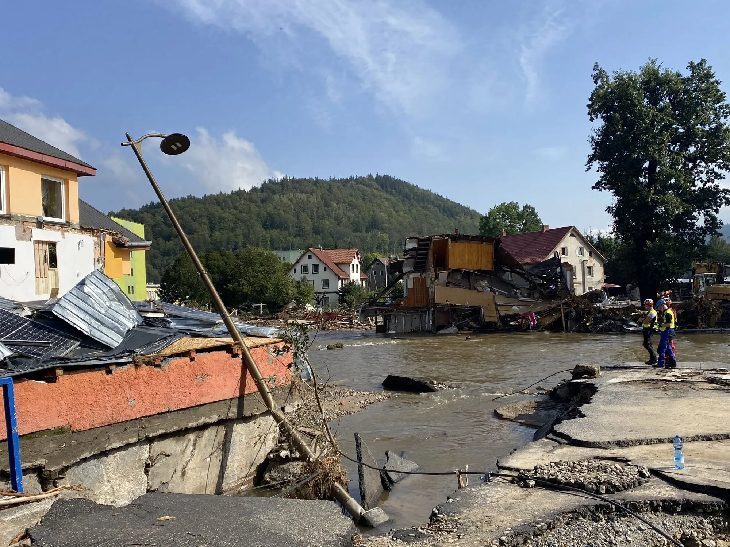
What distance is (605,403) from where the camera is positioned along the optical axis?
29.2 ft

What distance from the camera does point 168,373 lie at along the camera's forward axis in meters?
6.17

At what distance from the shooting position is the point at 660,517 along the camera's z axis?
4723 mm

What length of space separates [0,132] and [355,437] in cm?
1106

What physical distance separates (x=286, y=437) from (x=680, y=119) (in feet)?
124

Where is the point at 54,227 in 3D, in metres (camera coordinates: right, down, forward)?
(-7.80, -1.17, 13.85)

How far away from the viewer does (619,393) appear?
9.68m

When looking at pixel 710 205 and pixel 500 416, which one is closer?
pixel 500 416

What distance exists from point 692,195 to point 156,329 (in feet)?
124

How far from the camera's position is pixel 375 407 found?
1320 cm

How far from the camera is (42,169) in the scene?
1318cm

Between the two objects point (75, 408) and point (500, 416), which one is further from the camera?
point (500, 416)

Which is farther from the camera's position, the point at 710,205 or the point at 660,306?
the point at 710,205

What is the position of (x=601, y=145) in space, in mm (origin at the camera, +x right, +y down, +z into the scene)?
(16175, -8742, 37719)

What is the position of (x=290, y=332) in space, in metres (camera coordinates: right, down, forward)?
(-0.97, 0.78, 7.24)

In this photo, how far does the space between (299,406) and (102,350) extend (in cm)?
273

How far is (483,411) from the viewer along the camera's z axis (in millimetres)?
12000

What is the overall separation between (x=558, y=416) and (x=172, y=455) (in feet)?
20.8

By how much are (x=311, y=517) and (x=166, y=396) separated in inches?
93.8

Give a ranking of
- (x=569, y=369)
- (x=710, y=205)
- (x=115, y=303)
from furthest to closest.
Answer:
(x=710, y=205) > (x=569, y=369) > (x=115, y=303)

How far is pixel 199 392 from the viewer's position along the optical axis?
646cm

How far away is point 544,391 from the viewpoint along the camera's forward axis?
1349 centimetres

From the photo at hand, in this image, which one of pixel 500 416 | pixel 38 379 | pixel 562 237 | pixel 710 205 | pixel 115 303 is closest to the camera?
pixel 38 379
